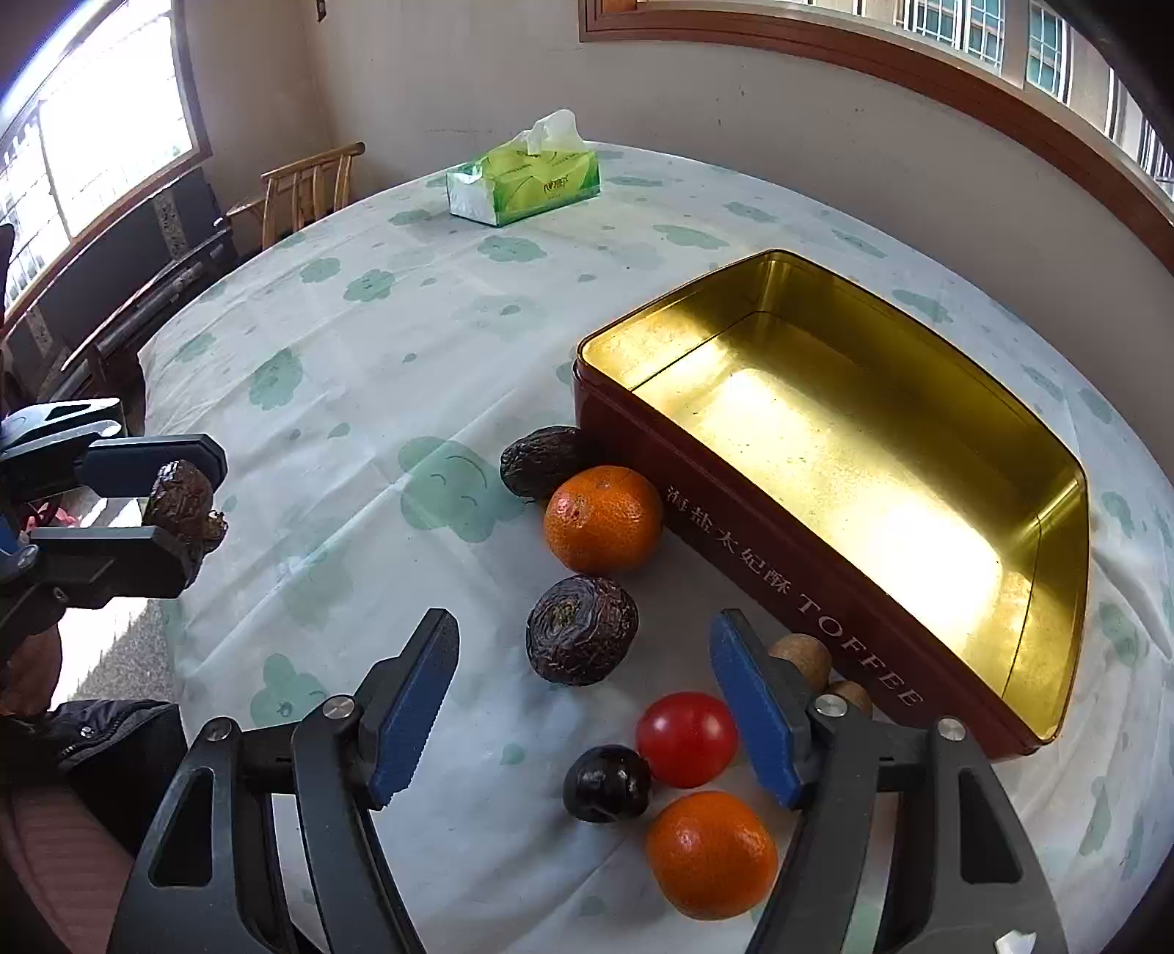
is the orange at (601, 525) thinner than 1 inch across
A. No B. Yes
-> A
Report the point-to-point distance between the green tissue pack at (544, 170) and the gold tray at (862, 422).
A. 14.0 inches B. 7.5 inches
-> A
